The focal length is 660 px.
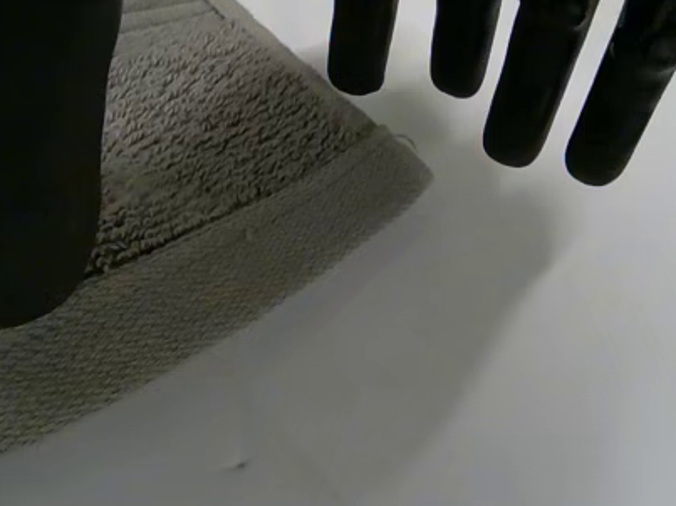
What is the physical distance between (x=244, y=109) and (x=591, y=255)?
0.105m

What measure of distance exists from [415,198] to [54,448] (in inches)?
4.15

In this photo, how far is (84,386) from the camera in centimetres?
11.3

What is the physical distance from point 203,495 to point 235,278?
4.5 cm

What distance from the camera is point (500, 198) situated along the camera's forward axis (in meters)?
0.188

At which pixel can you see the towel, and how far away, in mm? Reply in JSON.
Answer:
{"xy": [200, 143], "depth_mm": 158}

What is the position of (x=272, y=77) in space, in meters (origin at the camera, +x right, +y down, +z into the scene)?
(-0.018, -0.048, 0.183)

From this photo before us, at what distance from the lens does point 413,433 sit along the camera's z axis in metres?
0.132

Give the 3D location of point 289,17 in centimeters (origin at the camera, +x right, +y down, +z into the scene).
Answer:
(-1.5, -7.4, 20.7)

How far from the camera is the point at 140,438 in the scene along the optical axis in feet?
0.365

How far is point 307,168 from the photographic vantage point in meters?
0.166

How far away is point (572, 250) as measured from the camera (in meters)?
0.185

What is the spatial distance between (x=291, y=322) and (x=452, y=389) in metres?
0.038

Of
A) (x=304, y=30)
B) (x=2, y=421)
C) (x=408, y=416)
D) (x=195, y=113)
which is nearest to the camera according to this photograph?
(x=2, y=421)

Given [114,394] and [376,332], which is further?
[376,332]

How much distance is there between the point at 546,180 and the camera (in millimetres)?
202

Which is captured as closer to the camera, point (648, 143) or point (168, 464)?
point (168, 464)

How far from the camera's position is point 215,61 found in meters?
0.178
